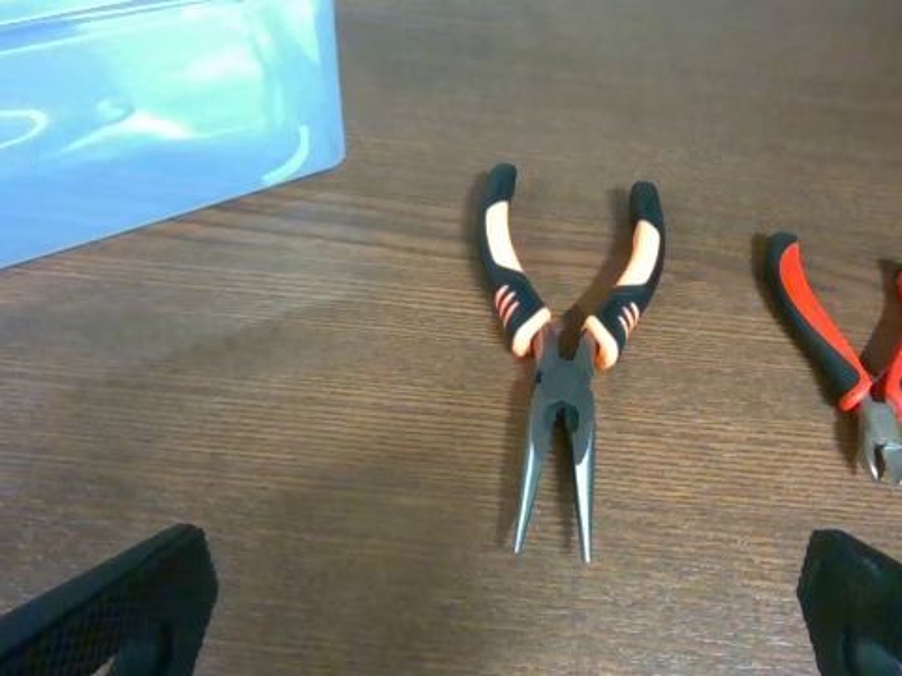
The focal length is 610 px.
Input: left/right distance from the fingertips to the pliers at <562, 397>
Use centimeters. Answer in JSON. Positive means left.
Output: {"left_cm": -1.9}
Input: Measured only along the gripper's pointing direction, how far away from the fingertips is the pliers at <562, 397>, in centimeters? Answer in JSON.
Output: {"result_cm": 10.8}
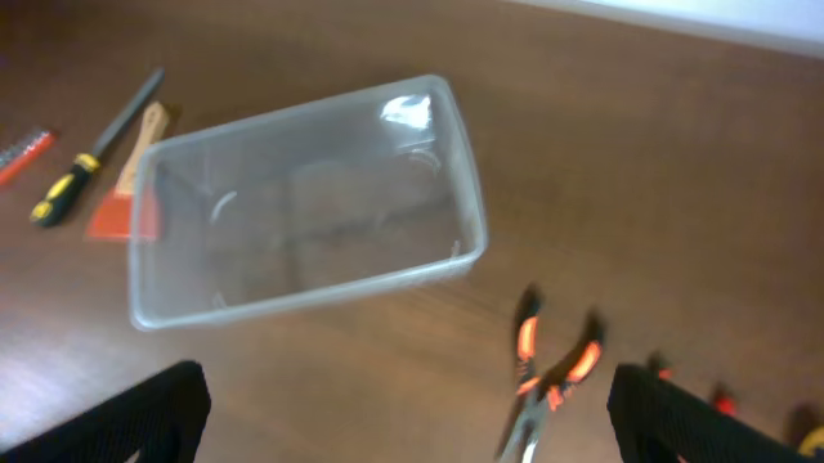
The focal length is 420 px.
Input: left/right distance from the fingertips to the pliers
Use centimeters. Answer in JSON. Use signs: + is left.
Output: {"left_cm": -12.7}
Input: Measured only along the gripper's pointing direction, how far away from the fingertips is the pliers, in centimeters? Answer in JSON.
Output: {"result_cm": 22.3}
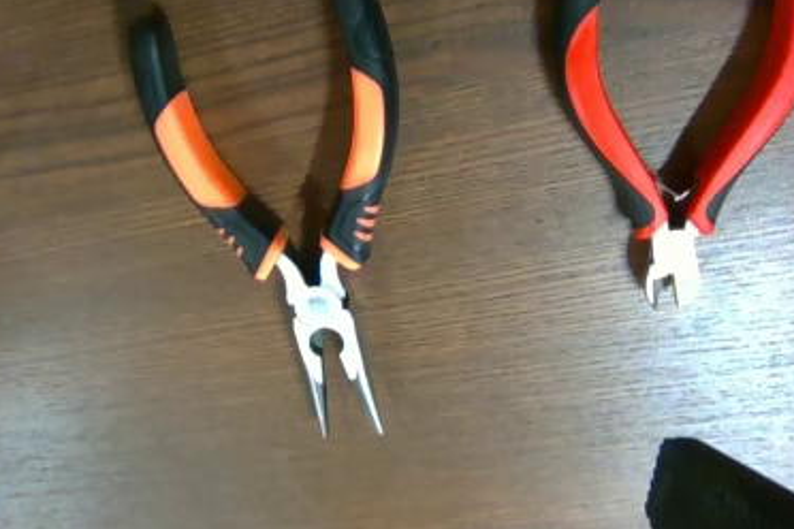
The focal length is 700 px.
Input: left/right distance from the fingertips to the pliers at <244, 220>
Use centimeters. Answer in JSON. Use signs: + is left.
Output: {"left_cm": 2.4}
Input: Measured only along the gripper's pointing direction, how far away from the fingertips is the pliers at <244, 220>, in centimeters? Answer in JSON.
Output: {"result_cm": 13.0}
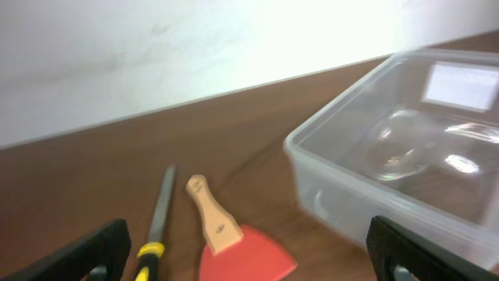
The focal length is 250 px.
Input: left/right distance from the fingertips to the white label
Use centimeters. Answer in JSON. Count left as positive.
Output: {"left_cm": -31.3}
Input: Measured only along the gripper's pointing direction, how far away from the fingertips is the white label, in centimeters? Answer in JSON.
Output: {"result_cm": 29.9}
